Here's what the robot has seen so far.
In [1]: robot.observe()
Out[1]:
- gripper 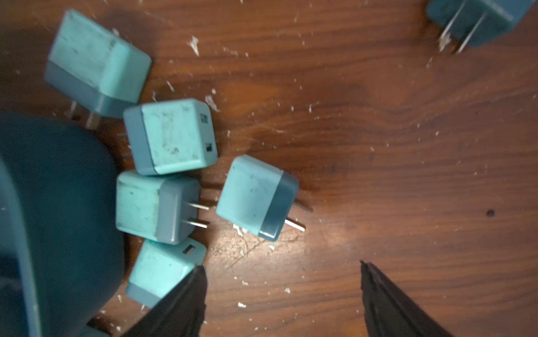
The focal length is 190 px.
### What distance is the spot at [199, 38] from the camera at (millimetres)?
approx. 135 mm

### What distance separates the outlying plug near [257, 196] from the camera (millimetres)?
approx. 116 mm

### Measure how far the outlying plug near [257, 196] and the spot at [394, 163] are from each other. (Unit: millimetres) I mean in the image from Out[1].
approx. 102 mm

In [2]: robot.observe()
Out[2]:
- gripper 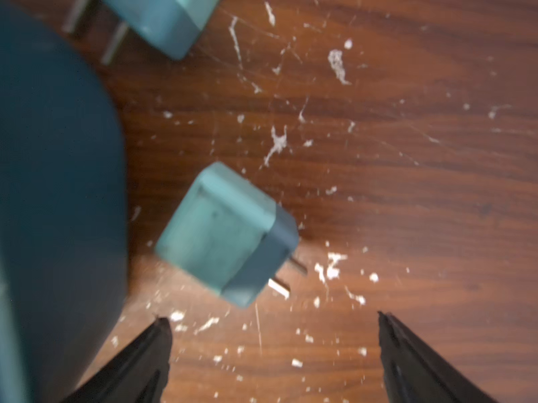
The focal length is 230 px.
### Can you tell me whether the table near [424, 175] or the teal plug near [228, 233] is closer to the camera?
the teal plug

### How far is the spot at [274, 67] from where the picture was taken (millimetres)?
approx. 96 mm

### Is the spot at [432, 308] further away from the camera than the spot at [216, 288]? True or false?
true

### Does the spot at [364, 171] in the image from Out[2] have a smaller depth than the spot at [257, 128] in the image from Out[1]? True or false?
true

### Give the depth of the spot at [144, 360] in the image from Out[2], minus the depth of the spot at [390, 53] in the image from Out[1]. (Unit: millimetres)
-56 mm

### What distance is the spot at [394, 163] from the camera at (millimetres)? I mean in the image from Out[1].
approx. 138 mm

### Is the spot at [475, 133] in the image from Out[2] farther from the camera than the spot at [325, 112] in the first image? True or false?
false

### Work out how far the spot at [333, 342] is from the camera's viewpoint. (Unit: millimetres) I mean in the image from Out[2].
approx. 142 mm

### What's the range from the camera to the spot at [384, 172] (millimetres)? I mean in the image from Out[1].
approx. 139 mm

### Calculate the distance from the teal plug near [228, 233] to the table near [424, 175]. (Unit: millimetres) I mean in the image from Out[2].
approx. 97 mm

